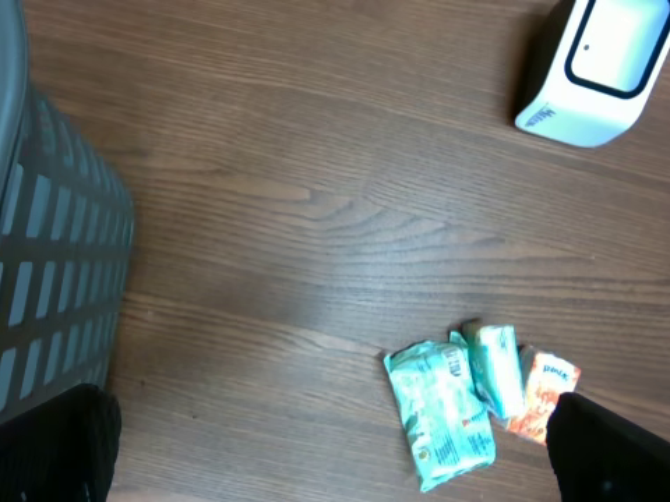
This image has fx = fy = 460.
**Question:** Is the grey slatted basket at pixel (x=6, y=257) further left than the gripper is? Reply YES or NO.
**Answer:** YES

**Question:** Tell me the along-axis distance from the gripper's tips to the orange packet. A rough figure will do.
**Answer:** Along where the gripper points, the separation between its tips and the orange packet is 24 cm.

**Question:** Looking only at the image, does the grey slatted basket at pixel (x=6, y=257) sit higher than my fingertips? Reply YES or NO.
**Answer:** YES.

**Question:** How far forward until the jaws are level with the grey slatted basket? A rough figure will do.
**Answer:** The remaining forward travel before the fingers are even with the grey slatted basket is 8 cm.

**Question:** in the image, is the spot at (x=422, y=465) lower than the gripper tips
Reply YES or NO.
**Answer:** YES.

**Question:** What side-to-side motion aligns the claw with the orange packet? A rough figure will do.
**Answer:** The arm's lateral step to align the jaws with the orange packet is 20 cm right.

